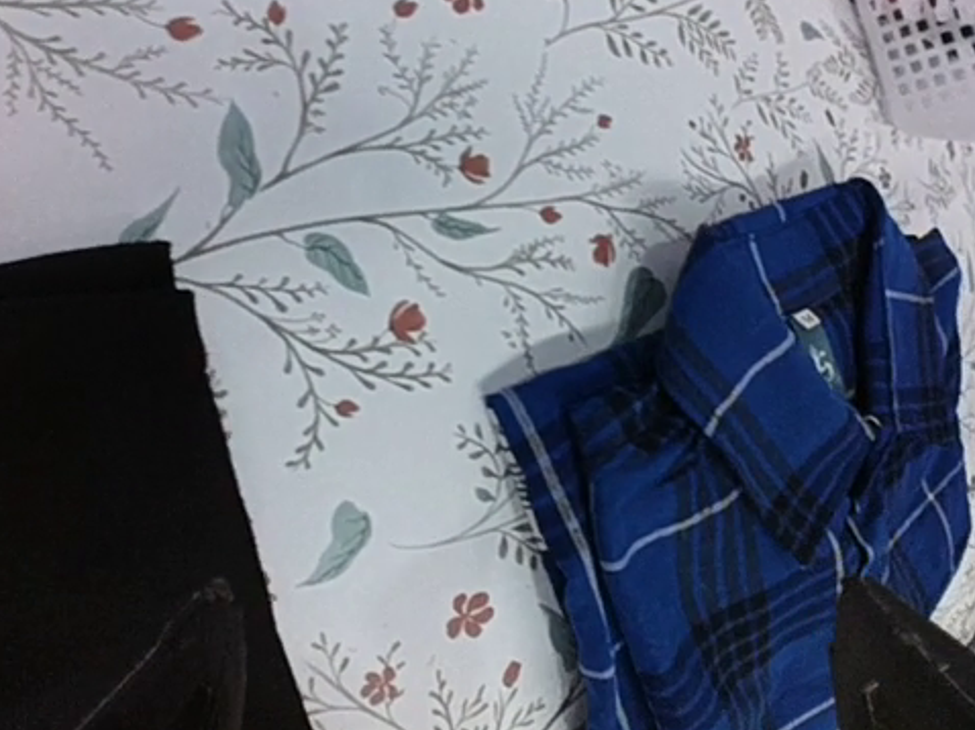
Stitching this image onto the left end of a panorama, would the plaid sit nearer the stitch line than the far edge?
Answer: yes
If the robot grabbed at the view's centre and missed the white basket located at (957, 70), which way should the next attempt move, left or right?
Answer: right
